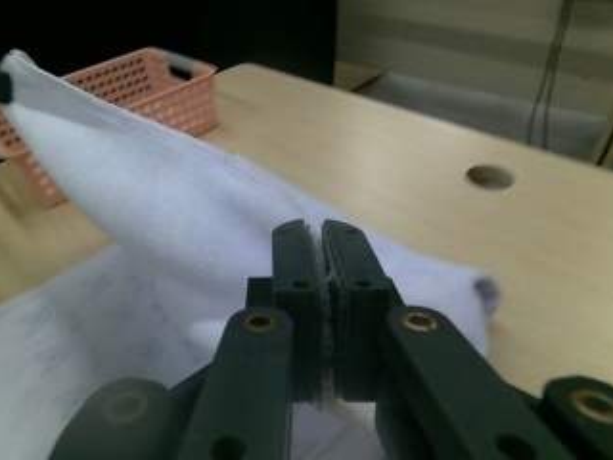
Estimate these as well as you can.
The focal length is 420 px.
[INFO] sensor-to-spot at pixel 587,217 distance: 16.4 inches
[INFO] estimated depth of the spot at pixel 22,336: 13.5 inches
[INFO] the spot at pixel 135,73 observed depth: 27.1 inches
[INFO] camera depth of the spot at pixel 389,184: 18.8 inches
[INFO] camera depth of the spot at pixel 112,250: 16.7 inches
[INFO] the spot at pixel 89,428 z distance from camera: 1.8 inches
[INFO] the spot at pixel 171,102 depth estimate: 21.5 inches
[INFO] measured distance the spot at pixel 389,184 to the spot at pixel 112,250: 12.2 inches
